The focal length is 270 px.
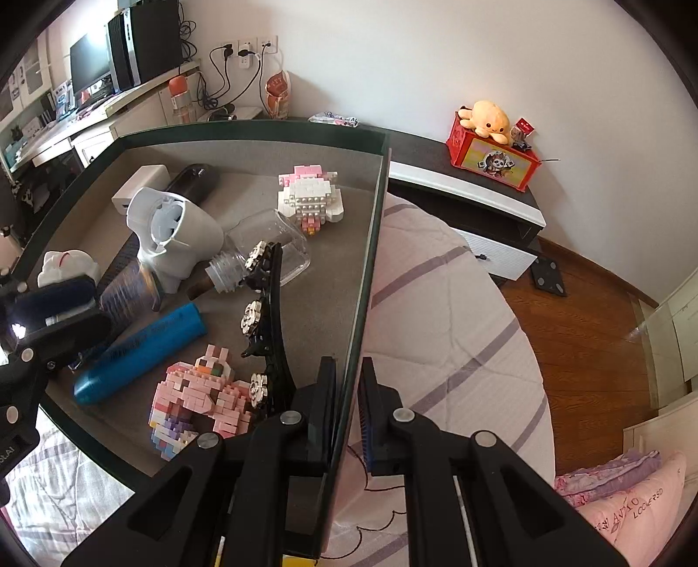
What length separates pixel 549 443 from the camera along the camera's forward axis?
0.121 m

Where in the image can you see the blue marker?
(139, 345)

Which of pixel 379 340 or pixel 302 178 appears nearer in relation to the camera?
pixel 379 340

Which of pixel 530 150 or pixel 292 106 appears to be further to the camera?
pixel 292 106

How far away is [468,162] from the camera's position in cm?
81.3

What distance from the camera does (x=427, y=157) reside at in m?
0.852

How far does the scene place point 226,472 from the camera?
0.197ft

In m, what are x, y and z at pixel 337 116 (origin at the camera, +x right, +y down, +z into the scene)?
(-0.027, -0.753, 0.927)

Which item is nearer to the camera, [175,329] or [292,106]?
[175,329]

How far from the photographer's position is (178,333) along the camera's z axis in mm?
127

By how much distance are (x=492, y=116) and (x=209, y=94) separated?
3.847ft

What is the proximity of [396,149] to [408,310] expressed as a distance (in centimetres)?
90.0

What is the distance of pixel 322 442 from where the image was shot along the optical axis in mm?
70

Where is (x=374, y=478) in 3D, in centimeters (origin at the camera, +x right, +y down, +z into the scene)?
(1.5, 9.0, 11.3)

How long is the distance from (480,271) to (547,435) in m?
0.131

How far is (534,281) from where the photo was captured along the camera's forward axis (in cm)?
114.6

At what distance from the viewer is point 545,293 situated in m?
1.121

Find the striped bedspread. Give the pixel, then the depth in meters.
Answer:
(446, 332), 0.155 meters

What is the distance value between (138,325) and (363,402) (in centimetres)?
14.7
